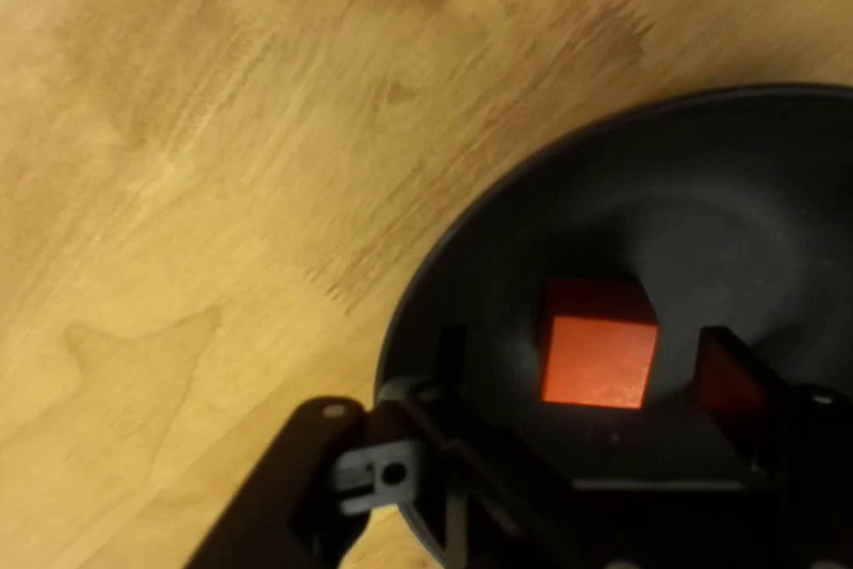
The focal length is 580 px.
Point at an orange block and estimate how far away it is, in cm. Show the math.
Location: (599, 359)
Edges: (595, 406), (604, 280)
Apparent size = sqrt((604 - 595)^2 + (406 - 280)^2) = 126 px
Physical size ≈ 4.1 cm
Depth = focal length * physical size / apparent size = 580 * 4.1 / 126 = 18.9 cm
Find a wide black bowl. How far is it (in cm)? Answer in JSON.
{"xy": [726, 230], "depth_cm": 18.4}
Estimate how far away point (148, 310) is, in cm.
21.4
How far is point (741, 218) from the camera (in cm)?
18.1
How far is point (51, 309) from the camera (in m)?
0.216
